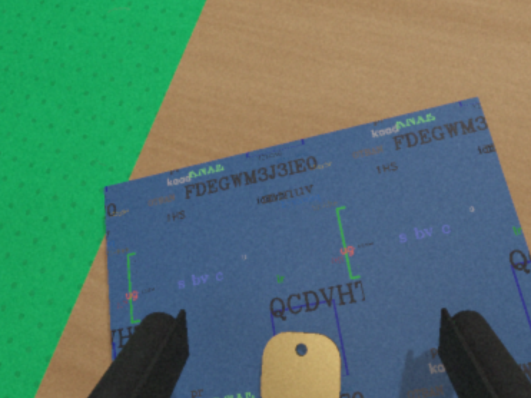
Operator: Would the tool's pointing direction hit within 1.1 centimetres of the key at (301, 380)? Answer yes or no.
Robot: no
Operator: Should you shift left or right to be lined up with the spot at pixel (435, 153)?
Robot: right
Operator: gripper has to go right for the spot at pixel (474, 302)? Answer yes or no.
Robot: yes
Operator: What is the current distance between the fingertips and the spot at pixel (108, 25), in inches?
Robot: around 6.9 inches
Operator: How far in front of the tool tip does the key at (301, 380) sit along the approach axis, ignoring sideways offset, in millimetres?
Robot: around 9 millimetres
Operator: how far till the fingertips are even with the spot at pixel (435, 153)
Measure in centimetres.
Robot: around 3.9 centimetres
